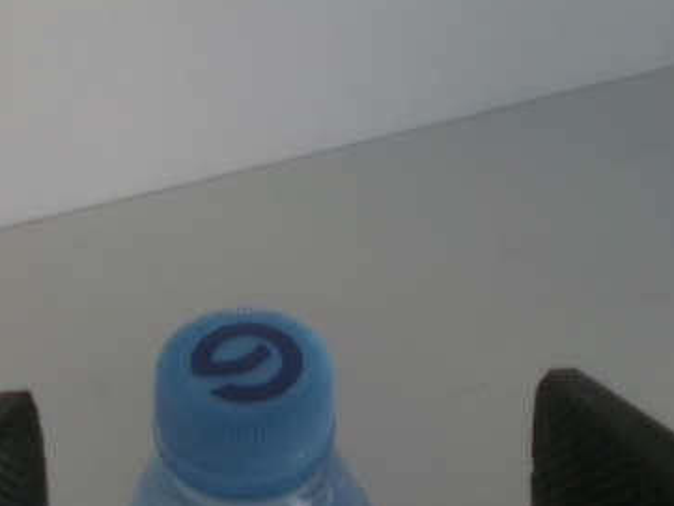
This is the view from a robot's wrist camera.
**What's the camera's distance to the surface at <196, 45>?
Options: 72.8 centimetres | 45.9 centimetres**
45.9 centimetres

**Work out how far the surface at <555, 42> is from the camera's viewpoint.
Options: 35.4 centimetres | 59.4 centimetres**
59.4 centimetres

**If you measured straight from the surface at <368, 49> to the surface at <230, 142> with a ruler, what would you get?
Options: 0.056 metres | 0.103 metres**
0.103 metres

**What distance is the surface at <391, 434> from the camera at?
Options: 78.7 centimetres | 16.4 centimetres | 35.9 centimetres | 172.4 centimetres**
35.9 centimetres

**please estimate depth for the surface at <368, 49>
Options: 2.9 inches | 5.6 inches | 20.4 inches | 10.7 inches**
20.4 inches

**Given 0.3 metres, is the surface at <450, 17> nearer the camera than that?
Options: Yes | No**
No

